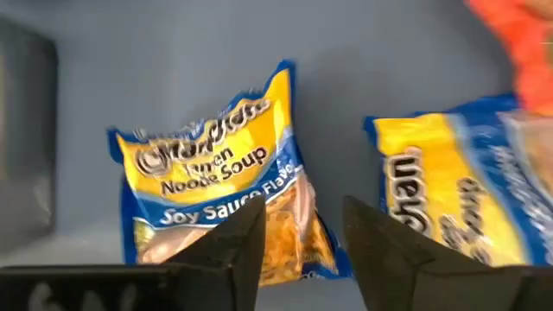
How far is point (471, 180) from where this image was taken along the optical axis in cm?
12.0

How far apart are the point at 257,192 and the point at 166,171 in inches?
2.11

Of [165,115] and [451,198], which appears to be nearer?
[451,198]

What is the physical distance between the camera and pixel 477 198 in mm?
120

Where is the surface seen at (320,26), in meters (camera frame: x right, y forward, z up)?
(0.024, 0.162, 0.077)

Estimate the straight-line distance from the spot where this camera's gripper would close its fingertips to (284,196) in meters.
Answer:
0.03

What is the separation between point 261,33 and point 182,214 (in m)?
0.12

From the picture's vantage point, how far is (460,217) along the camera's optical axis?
0.12 meters

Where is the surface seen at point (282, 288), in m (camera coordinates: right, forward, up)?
(0.003, 0.178, -0.083)

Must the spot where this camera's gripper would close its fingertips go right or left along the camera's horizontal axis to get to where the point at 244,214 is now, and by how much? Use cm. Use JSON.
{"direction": "left", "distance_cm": 2.1}

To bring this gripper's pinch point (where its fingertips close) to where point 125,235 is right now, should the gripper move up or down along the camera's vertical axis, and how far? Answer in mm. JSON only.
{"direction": "down", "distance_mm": 25}

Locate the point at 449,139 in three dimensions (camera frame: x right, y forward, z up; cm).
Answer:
(7.6, 12.4, 0.8)

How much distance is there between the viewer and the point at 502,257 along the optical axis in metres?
0.12

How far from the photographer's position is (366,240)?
8.2 cm

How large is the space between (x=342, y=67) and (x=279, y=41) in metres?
0.04

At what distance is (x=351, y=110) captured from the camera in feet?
0.52

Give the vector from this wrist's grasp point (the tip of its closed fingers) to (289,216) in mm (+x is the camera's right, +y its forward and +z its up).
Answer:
(-5, 28, -10)

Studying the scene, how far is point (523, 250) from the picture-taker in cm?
11.4

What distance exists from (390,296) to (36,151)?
26.7 cm

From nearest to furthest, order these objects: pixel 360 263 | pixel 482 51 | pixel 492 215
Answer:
pixel 360 263
pixel 492 215
pixel 482 51

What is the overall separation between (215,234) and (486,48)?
15.6 cm

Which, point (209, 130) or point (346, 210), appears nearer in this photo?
point (346, 210)

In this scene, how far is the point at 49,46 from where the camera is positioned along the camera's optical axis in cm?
22.2

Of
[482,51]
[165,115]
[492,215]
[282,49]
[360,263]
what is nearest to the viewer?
[360,263]

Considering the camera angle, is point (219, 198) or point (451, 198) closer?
point (451, 198)

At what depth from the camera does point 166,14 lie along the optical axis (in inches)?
7.57

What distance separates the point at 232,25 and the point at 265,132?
0.275ft
